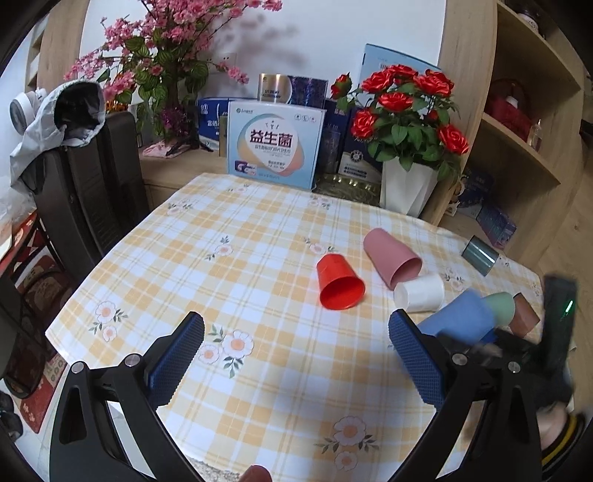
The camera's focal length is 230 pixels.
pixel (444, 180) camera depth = 48.6 cm.
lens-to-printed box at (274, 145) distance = 60.5 cm.
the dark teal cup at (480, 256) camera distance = 43.3 cm.
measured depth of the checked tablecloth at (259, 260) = 38.3 cm.
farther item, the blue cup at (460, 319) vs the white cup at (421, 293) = The white cup.
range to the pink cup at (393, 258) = 34.5 cm.
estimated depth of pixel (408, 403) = 21.6 cm.
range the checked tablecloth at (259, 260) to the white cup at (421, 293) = 26.8 cm.
